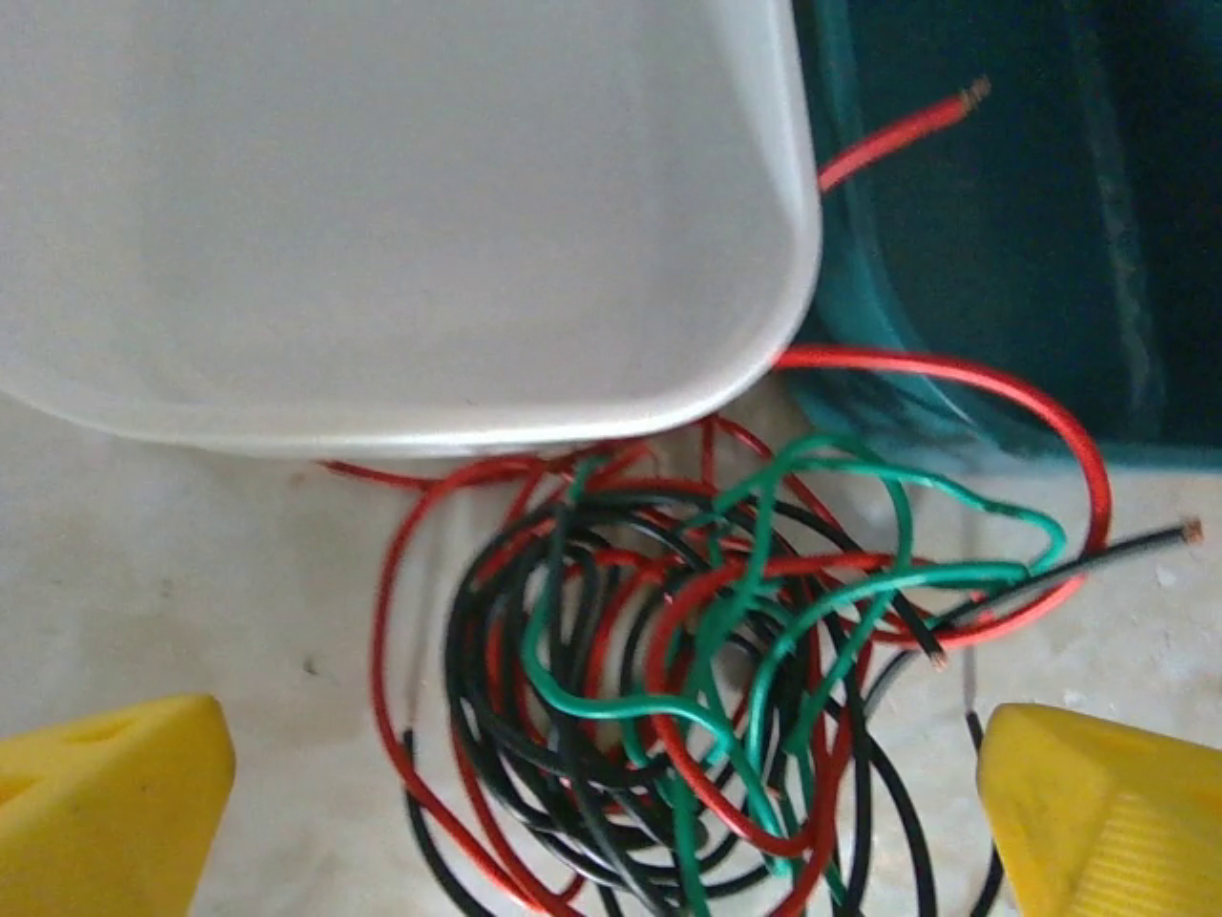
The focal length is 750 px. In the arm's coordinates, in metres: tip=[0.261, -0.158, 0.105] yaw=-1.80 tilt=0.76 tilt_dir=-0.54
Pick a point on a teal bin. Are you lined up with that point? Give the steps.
Teal bin: at (1041, 239)
Where the gripper would land if lowered vertically: (536, 716)
Offset right in the image ≈ 0.177 m
Offset up in the image ≈ 0.148 m
Image right, in the arm's axes = (cos(yaw), sin(yaw)) = (cos(-1.80), sin(-1.80)) = (-0.227, -0.974)
Image up, in the arm's axes = (-sin(yaw), cos(yaw)) = (0.974, -0.227)
Move = offset right * image right + offset up * image up = 0.177 * (-0.227, -0.974) + 0.148 * (0.974, -0.227) = (0.104, -0.206) m
Goal = tip + move = (0.261, -0.158) + (0.104, -0.206) = (0.365, -0.364) m
Distance to move = sqrt(0.104^2 + (-0.206)^2) = 0.231 m
Lined up (within 0.02 m)? 0.231 >= 0.02, so no
